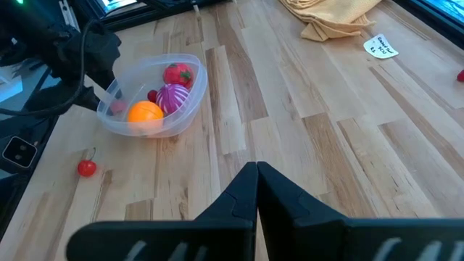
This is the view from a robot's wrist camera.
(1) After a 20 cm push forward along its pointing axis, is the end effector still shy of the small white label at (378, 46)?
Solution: yep
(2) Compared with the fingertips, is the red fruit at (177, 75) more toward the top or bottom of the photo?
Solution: top
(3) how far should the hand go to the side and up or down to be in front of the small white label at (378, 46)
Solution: 23.9 cm to the right, 5.0 cm up
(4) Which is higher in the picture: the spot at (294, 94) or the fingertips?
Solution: the spot at (294, 94)
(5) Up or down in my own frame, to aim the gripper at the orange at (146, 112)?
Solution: down
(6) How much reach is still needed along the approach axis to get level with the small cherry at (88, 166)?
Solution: around 21.8 cm
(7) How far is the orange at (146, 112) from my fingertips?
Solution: around 27.7 cm
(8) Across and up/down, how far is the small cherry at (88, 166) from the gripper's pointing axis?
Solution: 23.6 cm to the left, 11.9 cm down
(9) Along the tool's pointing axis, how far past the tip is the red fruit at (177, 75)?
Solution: around 31.1 cm
